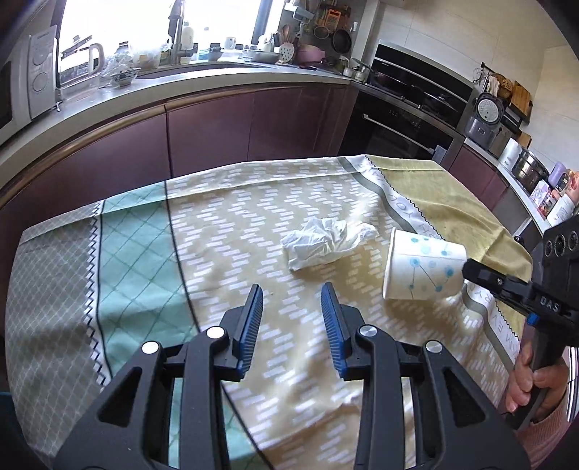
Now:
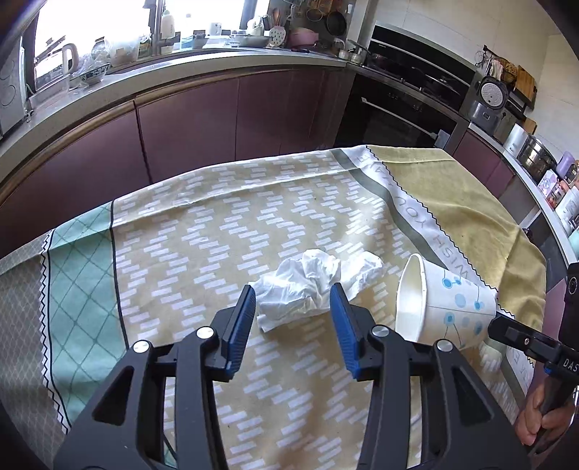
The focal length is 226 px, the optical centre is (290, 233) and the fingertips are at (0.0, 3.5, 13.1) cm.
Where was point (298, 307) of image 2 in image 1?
[319, 250]
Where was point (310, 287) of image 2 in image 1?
[327, 235]
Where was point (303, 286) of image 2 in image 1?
[323, 235]
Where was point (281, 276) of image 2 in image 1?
[308, 230]
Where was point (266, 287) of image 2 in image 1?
[298, 236]
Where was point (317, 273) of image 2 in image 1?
[331, 229]
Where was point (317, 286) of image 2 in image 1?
[332, 236]
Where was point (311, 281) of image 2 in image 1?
[327, 233]
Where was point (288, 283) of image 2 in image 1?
[313, 234]
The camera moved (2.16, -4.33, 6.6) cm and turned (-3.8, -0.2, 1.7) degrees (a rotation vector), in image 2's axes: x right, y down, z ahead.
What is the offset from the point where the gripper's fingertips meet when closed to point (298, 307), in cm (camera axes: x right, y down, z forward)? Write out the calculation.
In image 1: (319, 250)
Lens distortion: small
With the camera's turn undone = (319, 250) rotated by (3.8, 0.2, -1.7) degrees = (320, 234)
Shift in y = 234 - 307 = -73 px
Pixels from centre = 234 - 233 = 1 px
Depth = (focal length × move down - pixels from centre × move ahead) / shift = (226 × (-4.33) - 1 × 6.6) / (-73) = (-978.58 - 6.6) / (-73) = -985.18 / (-73) = 13.5 cm
Right of the camera ≈ 0.5 cm
Down from the camera ≈ 4.6 cm
From the fingertips = (right, down, depth) - fingertips = (0.5, 4.6, 13.5) - (0.0, 3.5, 13.1) = (0.5, 1.1, 0.4) cm
Would the fingertips close on that exact spot? maybe
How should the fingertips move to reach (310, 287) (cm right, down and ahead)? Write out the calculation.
In image 1: (327, 235)
Lens distortion: small
With the camera's turn undone = (327, 235) rotated by (3.8, 0.2, -1.7) degrees = (328, 219)
Shift in y = 219 - 287 = -68 px
Pixels from centre = 219 - 233 = -14 px
Depth = (focal length × move down - pixels from centre × move ahead) / shift = (226 × (-4.33) - (-14) × 6.6) / (-68) = (-978.58 - (-92.4)) / (-68) = -886.18 / (-68) = 13.0 cm
Right of the camera = (x - centre x) × depth / focal length = (310 - 290) × 13.0 / 226 = 1.2 cm
Down from the camera = (y - centre y) × depth / focal length = (287 - 233) × 13.0 / 226 = 3.1 cm
From the fingertips = (right, down, depth) - fingertips = (1.2, 3.1, 13.0) - (0.0, 3.5, 13.1) = (1.2, -0.4, -0.1) cm
Would the fingertips close on that exact spot? yes
